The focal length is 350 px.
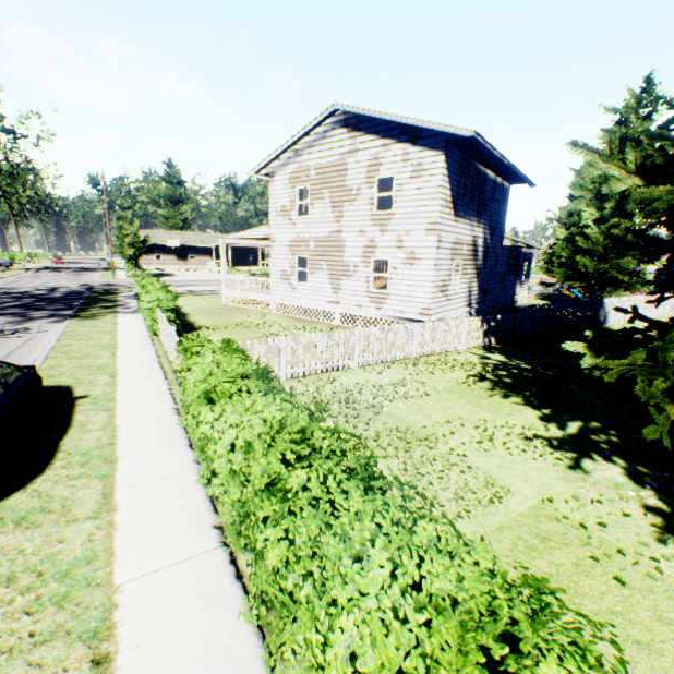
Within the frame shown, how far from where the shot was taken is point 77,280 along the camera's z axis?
37973 millimetres

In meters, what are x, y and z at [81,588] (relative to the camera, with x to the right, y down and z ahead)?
(-2.64, 2.59, 3.63)

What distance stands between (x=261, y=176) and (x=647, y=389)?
67.5 ft

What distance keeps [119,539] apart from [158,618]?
1320 millimetres

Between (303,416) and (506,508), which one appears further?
(506,508)

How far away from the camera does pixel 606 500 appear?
17.6 feet

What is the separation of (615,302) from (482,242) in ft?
29.0

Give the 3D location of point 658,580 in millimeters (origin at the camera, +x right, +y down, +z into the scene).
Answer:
(3685, 2791, 4046)

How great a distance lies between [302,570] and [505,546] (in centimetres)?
352

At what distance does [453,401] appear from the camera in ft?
29.1

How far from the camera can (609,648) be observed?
333 centimetres

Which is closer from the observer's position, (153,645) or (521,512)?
(153,645)

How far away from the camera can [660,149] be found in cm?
723

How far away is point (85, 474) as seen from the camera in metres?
5.43

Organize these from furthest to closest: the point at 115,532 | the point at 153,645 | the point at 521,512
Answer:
the point at 521,512 > the point at 115,532 > the point at 153,645

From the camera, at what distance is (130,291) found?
29.0m

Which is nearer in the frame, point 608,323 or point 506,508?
point 506,508

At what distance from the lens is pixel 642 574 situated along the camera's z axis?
13.5ft

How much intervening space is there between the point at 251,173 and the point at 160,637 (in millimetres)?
20648

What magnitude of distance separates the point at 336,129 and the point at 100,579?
1781 cm

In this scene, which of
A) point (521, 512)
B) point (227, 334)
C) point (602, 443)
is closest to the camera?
point (521, 512)

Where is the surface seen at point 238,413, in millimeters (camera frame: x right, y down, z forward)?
(-1104, 855, 3910)

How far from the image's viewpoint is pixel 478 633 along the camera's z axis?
5.94ft
